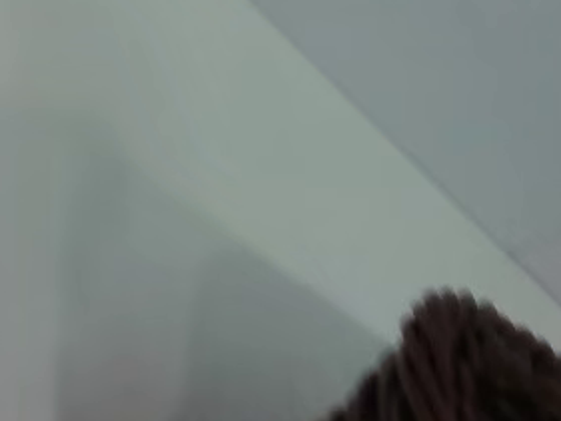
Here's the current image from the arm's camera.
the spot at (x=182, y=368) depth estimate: 13.2 inches
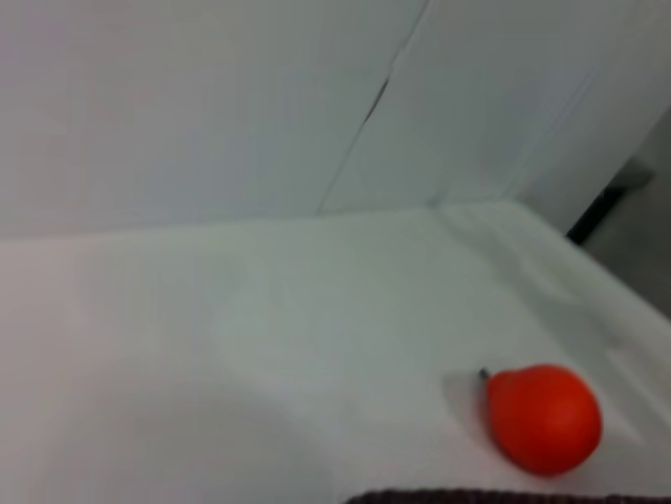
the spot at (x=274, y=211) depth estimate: 22.0 inches
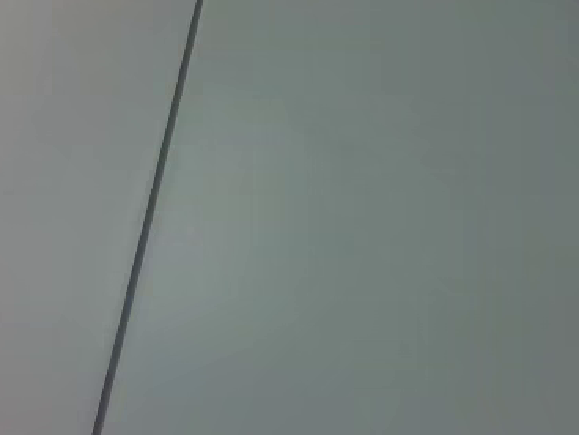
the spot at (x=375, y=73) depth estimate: 26.0 inches
